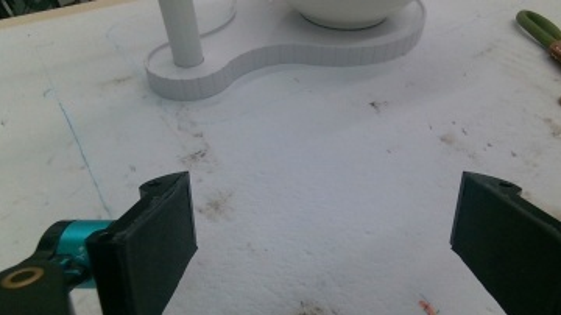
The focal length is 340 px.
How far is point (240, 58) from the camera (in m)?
0.236
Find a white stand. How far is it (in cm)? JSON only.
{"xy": [268, 38], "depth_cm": 25.2}
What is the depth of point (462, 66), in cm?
26.0
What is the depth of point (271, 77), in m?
0.242
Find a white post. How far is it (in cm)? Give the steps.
Location: (179, 16)
Edge pixels: (168, 35), (197, 28)
Apparent size = √((197 - 168)² + (35 - 28)²) = 30 px
True size ≈ 1.8 cm
Depth = focal length · true size / apparent size = 340 · 1.8 / 30 = 20.4 cm
